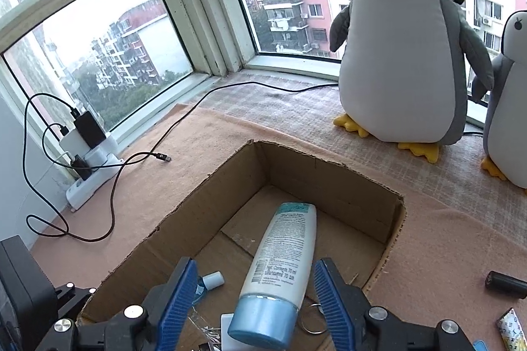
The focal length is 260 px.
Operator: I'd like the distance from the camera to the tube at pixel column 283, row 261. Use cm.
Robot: 18.4 cm
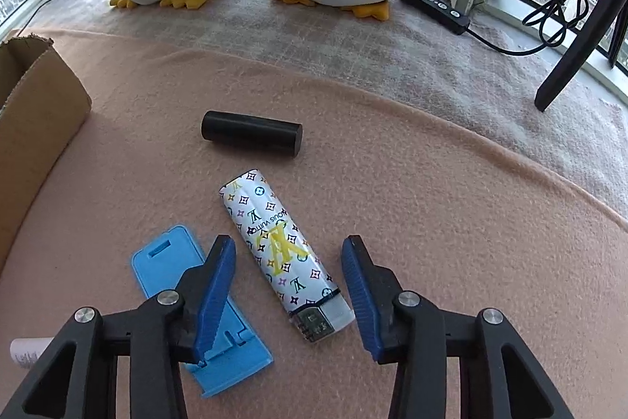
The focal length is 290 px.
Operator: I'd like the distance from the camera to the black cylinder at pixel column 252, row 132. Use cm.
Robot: 14.3 cm
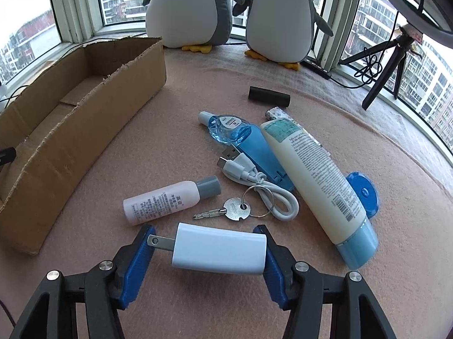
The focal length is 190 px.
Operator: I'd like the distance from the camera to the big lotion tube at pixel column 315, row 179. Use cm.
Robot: 12.3 cm
